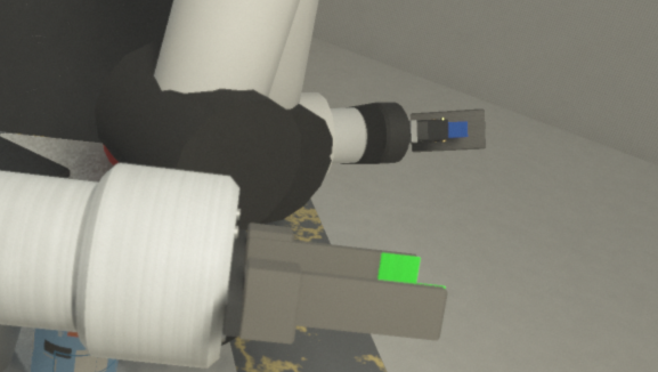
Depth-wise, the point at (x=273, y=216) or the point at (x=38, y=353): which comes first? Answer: point at (x=38, y=353)
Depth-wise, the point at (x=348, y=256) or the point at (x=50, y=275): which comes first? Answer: point at (x=50, y=275)
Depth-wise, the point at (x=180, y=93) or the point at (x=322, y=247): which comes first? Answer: point at (x=322, y=247)
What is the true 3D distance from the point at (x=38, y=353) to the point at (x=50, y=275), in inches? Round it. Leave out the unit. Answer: 7
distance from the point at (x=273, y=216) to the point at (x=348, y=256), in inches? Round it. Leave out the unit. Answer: 12
